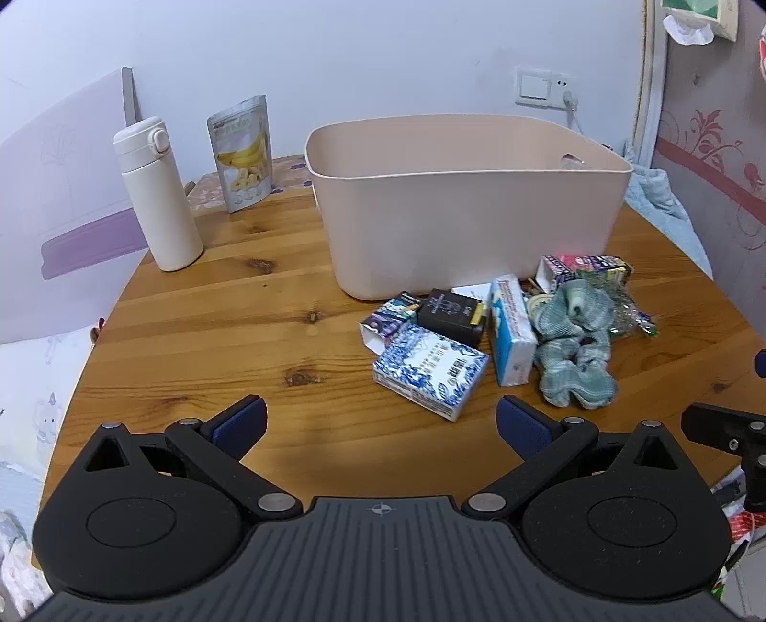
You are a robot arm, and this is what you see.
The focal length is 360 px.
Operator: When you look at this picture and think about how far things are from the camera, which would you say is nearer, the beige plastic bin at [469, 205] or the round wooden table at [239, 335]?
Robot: The beige plastic bin
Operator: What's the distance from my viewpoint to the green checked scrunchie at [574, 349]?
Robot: Around 21.9 centimetres
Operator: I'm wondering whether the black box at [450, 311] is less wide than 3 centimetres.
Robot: No
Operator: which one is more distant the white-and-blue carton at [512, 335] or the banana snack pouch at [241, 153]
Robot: The banana snack pouch
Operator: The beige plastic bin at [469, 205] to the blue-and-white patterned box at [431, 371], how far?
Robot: Around 11.9 centimetres
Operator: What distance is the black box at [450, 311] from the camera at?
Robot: Around 25.3 centimetres
